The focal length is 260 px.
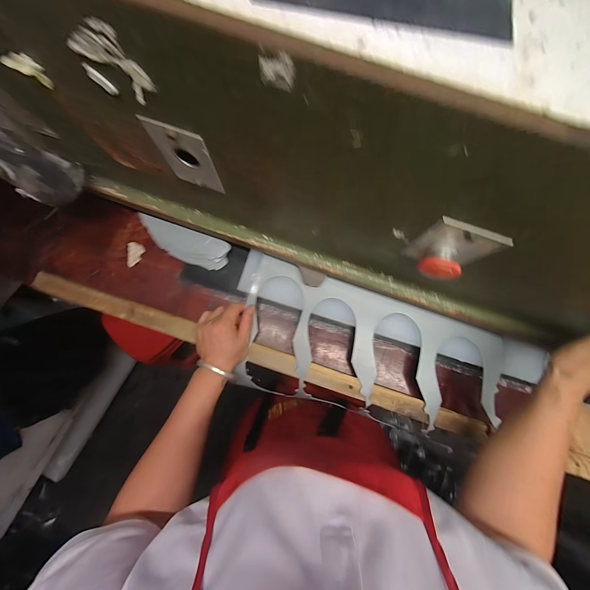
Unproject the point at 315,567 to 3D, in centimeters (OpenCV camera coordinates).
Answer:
(1.5, 20.0, 19.1)

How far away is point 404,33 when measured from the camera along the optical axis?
140mm

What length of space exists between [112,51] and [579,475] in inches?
30.20

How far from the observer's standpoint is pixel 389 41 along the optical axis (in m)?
0.139

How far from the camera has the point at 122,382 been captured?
121.1 cm

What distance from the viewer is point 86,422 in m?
1.105

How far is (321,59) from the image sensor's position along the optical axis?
5.37 inches

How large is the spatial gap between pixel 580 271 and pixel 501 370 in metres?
0.180

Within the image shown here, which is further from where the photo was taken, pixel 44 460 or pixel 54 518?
pixel 54 518

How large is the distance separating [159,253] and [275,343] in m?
0.271

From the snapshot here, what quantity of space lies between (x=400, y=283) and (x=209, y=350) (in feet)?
1.018

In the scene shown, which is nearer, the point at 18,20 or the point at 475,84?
the point at 475,84

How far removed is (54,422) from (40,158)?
1.067 m

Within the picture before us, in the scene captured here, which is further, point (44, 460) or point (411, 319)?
point (44, 460)

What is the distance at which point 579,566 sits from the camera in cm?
84.9

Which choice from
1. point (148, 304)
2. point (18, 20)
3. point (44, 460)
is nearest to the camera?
point (18, 20)

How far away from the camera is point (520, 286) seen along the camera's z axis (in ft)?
1.489

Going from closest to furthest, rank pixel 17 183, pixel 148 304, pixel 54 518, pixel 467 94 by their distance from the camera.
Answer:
1. pixel 467 94
2. pixel 17 183
3. pixel 148 304
4. pixel 54 518

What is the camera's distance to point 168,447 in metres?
0.340

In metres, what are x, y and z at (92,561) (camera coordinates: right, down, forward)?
(-0.175, 0.231, 0.225)

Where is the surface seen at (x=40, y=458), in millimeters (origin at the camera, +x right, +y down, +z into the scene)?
(-938, 601, 958)

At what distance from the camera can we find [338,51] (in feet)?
0.455

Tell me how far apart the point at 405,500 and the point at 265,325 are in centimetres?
30.1
